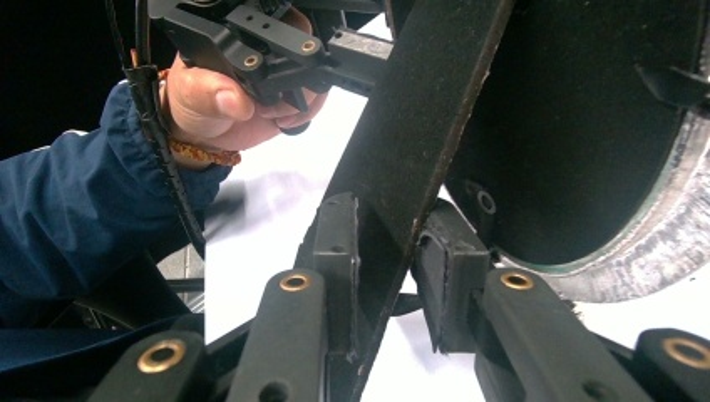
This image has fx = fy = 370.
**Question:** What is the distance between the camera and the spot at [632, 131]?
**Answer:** Approximately 9.3 cm

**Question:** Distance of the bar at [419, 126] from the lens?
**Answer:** Approximately 9.1 cm

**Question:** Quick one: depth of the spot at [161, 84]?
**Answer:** Approximately 25.0 cm

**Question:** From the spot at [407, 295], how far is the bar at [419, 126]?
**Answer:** Approximately 11.1 cm

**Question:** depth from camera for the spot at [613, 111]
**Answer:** Approximately 9.5 cm

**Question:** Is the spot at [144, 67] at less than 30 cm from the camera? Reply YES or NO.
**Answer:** YES

